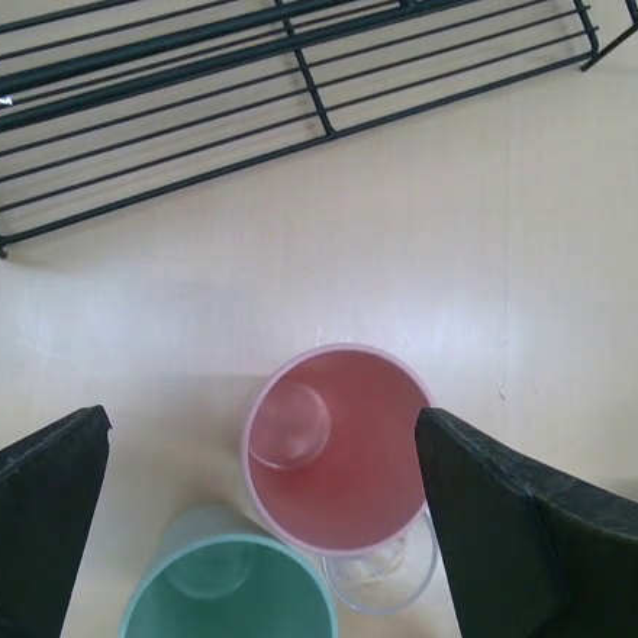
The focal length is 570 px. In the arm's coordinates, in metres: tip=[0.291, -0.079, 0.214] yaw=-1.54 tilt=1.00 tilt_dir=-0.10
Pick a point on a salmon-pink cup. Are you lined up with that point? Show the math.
Salmon-pink cup: at (338, 450)
Where the gripper would land if lowered vertically: (211, 414)
Error right in the image ≈ 0.073 m
Error up in the image ≈ -0.021 m
Image right, in the arm's axes = (cos(yaw), sin(yaw)) = (cos(-1.54), sin(-1.54)) = (0.031, -1.000)
Image up, in the arm's axes = (-sin(yaw), cos(yaw)) = (1.000, 0.031)
Move = error right · image right + error up · image up = 0.073 · (0.031, -1.000) + (-0.021) · (1.000, 0.031) = (-0.019, -0.074) m
Goal = tip + move = (0.291, -0.079) + (-0.019, -0.074) = (0.272, -0.153) m
Distance to move = √((-0.019)² + (-0.074)²) = 0.076 m
Lined up (within 0.02 m)? 0.076 ≥ 0.02, so no
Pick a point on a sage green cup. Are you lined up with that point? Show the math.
Sage green cup: at (229, 631)
Where the gripper would land if lowered vertically: (211, 414)
Error right in the image ≈ 0.008 m
Error up in the image ≈ -0.116 m
Image right, in the arm's axes = (cos(yaw), sin(yaw)) = (cos(-1.54), sin(-1.54)) = (0.031, -1.000)
Image up, in the arm's axes = (-sin(yaw), cos(yaw)) = (1.000, 0.031)
Move = error right · image right + error up · image up = 0.008 · (0.031, -1.000) + (-0.116) · (1.000, 0.031) = (-0.116, -0.012) m
Goal = tip + move = (0.291, -0.079) + (-0.116, -0.012) = (0.175, -0.091) m
Distance to move = √((-0.116)² + (-0.012)²) = 0.117 m
Lined up (within 0.02 m)? 0.117 ≥ 0.02, so no
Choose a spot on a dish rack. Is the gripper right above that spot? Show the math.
Dish rack: at (206, 102)
Where the gripper would land if lowered vertically: (211, 414)
Error right in the image ≈ -0.005 m
Error up in the image ≈ 0.193 m
Image right, in the arm's axes = (cos(yaw), sin(yaw)) = (cos(-1.54), sin(-1.54)) = (0.031, -1.000)
Image up, in the arm's axes = (-sin(yaw), cos(yaw)) = (1.000, 0.031)
Move = error right · image right + error up · image up = -0.005 · (0.031, -1.000) + 0.193 · (1.000, 0.031) = (0.193, 0.011) m
Goal = tip + move = (0.291, -0.079) + (0.193, 0.011) = (0.484, -0.068) m
Distance to move = √(0.193² + 0.011²) = 0.193 m
Lined up (within 0.02 m)? 0.193 ≥ 0.02, so no
